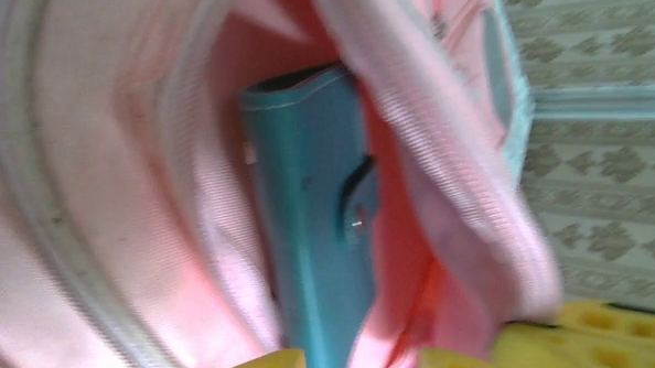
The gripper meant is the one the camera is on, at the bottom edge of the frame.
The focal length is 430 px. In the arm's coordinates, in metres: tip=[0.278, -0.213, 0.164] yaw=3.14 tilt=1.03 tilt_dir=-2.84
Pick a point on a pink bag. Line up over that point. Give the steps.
Pink bag: at (88, 187)
Where the gripper would land: (178, 303)
Error right in the picture ≈ -0.019 m
Error up in the picture ≈ 0.037 m
Picture right, in the arm's axes = (cos(yaw), sin(yaw)) = (cos(3.14), sin(3.14)) = (-1.000, 0.002)
Picture up, in the arm's axes = (-sin(yaw), cos(yaw)) = (-0.002, -1.000)
Move = error right × picture right + error up × picture up = -0.019 × (-1.000, 0.002) + 0.037 × (-0.002, -1.000) = (0.019, -0.037) m
Target = tip + move = (0.278, -0.213) + (0.019, -0.037) = (0.297, -0.250) m
Length of the move = √(0.019² + (-0.037)²) = 0.042 m
Lined up before the move (within 0.02 m)? 0.042 ≥ 0.02, so no
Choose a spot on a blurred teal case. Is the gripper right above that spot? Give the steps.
Blurred teal case: at (314, 241)
Where the gripper would land: (178, 303)
Error right in the picture ≈ 0.032 m
Error up in the picture ≈ 0.015 m
Picture right, in the arm's axes = (cos(yaw), sin(yaw)) = (cos(3.14), sin(3.14)) = (-1.000, 0.002)
Picture up, in the arm's axes = (-sin(yaw), cos(yaw)) = (-0.002, -1.000)
Move = error right × picture right + error up × picture up = 0.032 × (-1.000, 0.002) + 0.015 × (-0.002, -1.000) = (-0.032, -0.015) m
Target = tip + move = (0.278, -0.213) + (-0.032, -0.015) = (0.246, -0.228) m
Length of the move = √((-0.032)² + (-0.015)²) = 0.035 m
Lined up (within 0.02 m)? 0.035 ≥ 0.02, so no
